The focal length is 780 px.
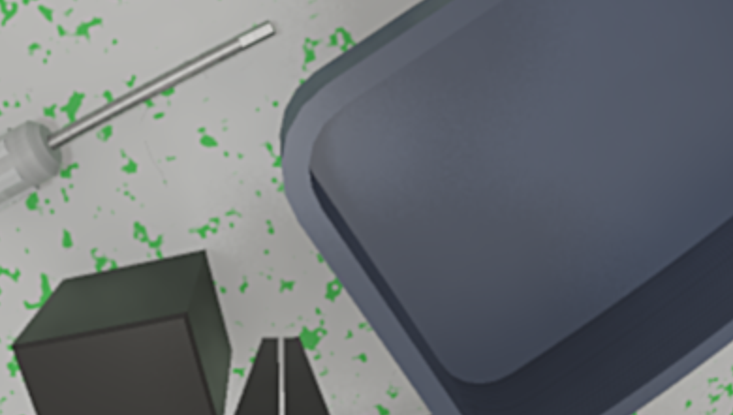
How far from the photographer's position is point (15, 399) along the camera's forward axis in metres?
0.240

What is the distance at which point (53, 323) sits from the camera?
19.0cm

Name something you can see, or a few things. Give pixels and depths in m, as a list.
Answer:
- bin (623, 134): 0.240 m
- screwdriver (38, 149): 0.204 m
- block (128, 357): 0.183 m

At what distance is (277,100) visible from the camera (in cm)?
22.7

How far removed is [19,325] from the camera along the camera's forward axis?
0.234 m

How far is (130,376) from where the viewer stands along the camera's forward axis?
184mm
